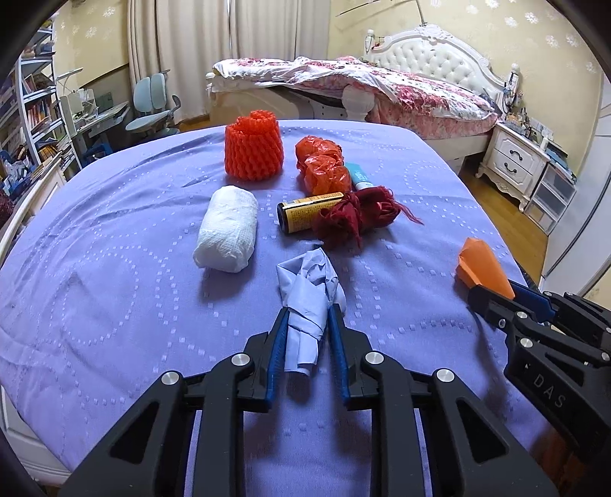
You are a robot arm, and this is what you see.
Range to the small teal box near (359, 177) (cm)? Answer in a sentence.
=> From the lens, the small teal box near (359, 177) is about 21.6 cm away.
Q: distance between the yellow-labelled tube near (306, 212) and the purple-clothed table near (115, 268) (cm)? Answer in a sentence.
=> The purple-clothed table near (115, 268) lies at a distance from the yellow-labelled tube near (306, 212) of about 16.8 cm.
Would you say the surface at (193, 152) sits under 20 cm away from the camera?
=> no
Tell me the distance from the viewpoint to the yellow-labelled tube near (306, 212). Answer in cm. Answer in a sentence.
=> Measured from the camera, the yellow-labelled tube near (306, 212) is 16.4 cm away.
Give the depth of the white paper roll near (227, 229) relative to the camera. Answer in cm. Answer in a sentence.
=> The distance from the camera to the white paper roll near (227, 229) is 13.3 cm.
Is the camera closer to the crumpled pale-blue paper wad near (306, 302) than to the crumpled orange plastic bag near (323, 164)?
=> yes
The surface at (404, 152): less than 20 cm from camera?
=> no
